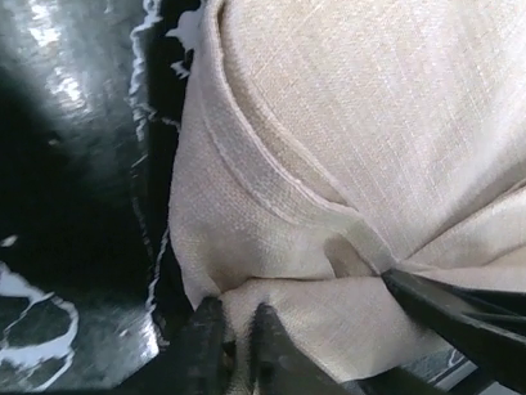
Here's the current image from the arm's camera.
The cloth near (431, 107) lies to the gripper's right.
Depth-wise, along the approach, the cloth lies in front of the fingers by 0.065 m.
